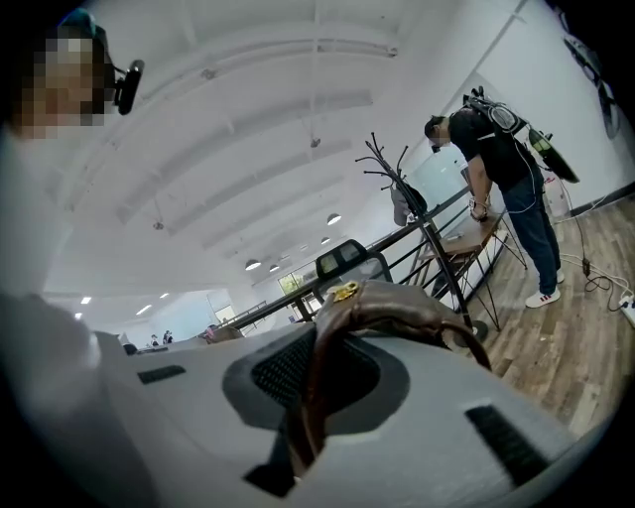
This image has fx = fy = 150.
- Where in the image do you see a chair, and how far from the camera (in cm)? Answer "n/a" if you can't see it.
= (347, 259), 98 cm
